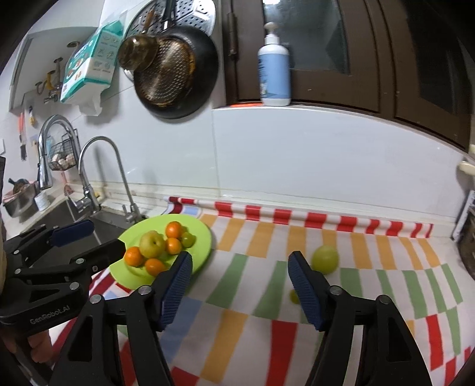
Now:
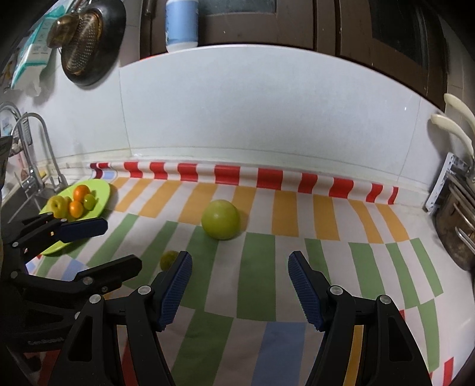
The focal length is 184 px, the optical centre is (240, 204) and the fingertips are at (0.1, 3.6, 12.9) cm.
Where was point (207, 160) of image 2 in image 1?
[296, 207]
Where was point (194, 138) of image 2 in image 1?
[287, 187]
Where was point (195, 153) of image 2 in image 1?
[286, 200]
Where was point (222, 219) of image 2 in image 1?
[330, 260]
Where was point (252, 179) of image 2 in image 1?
[333, 224]
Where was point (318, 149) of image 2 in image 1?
[378, 199]
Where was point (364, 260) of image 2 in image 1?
[412, 284]
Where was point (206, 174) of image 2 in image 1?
[297, 219]
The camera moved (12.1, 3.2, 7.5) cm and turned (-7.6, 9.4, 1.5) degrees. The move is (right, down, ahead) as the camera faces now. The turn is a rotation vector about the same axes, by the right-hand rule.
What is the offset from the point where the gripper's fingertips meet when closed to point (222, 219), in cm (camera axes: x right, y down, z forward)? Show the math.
In image 1: (330, 260)
Lens distortion: too large to triangulate
Depth: about 21.3 cm
Right of the camera = (x - centre x) * depth / focal length = (222 - 240) * 21.3 / 184 = -2.1 cm
Down from the camera = (y - centre y) * depth / focal length = (219 - 204) * 21.3 / 184 = 1.7 cm
From the fingertips = (right, down, depth) - fingertips = (-2.1, 1.7, 21.3) - (0.1, 3.6, 12.9) = (-2.2, -1.9, 8.4) cm
Is that point where the fingertips would close? no
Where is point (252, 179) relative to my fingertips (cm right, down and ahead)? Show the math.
In image 1: (333, 224)
Lens distortion: too large to triangulate
Depth: about 31.9 cm
Right of the camera = (x - centre x) * depth / focal length = (252 - 240) * 31.9 / 184 = 2.1 cm
Down from the camera = (y - centre y) * depth / focal length = (179 - 204) * 31.9 / 184 = -4.3 cm
From the fingertips = (right, down, depth) - fingertips = (2.1, -4.3, 31.9) - (0.1, 3.6, 12.9) = (2.0, -7.9, 19.0) cm
Is that point where the fingertips would close? no
